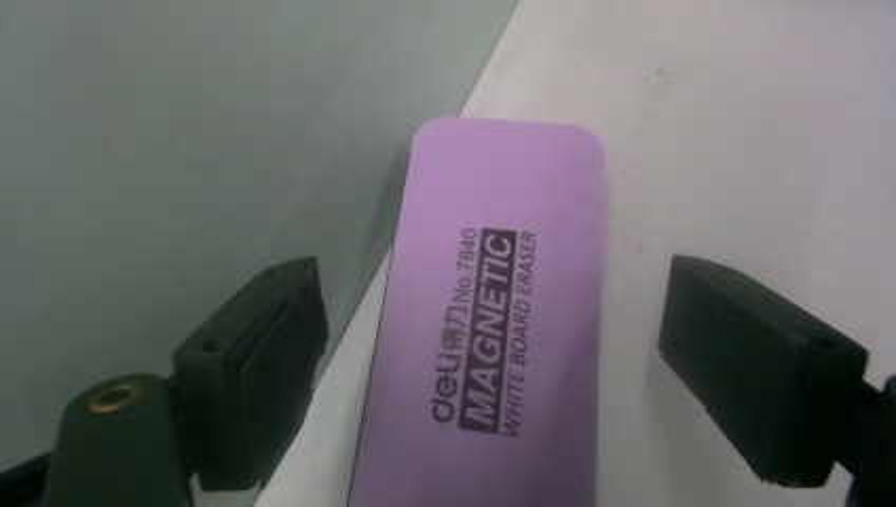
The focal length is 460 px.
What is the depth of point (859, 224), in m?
0.137
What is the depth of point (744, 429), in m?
0.073
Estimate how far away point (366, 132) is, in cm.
12.2
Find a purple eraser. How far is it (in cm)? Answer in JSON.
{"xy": [480, 423], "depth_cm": 9.9}
